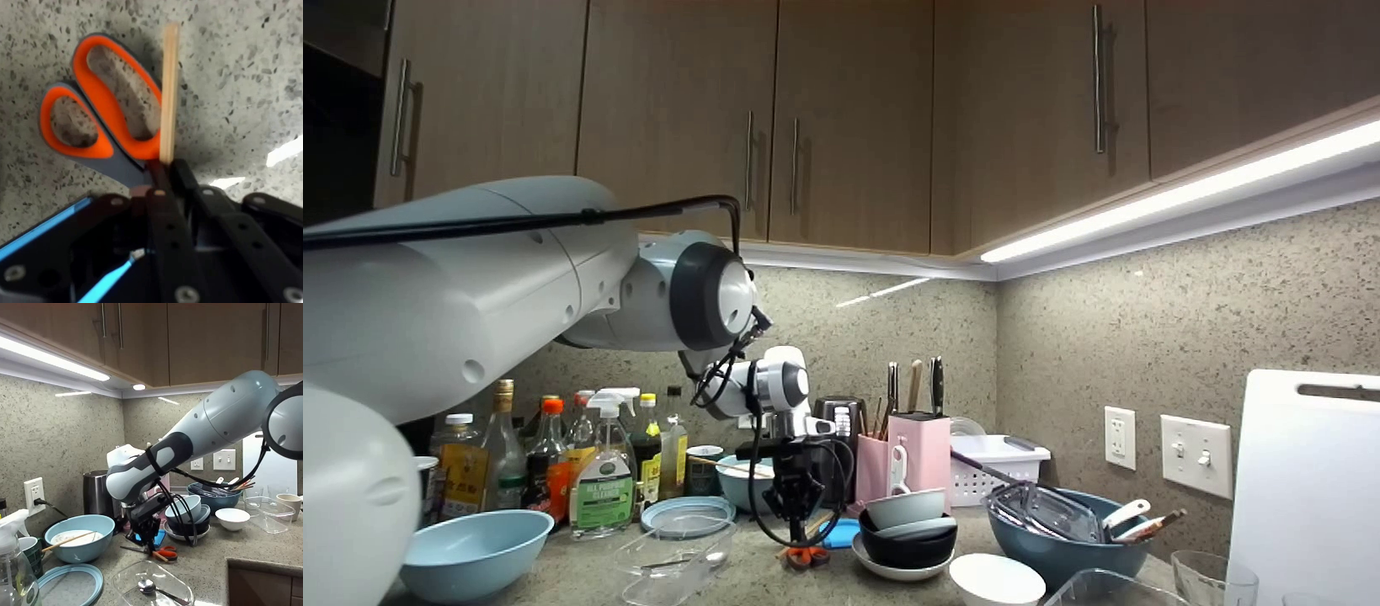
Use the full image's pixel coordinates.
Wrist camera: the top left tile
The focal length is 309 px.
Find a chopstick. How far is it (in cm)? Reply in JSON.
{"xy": [169, 93], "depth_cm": 15.0}
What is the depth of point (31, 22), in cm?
17.8
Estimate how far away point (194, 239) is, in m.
0.13
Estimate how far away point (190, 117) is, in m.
0.17
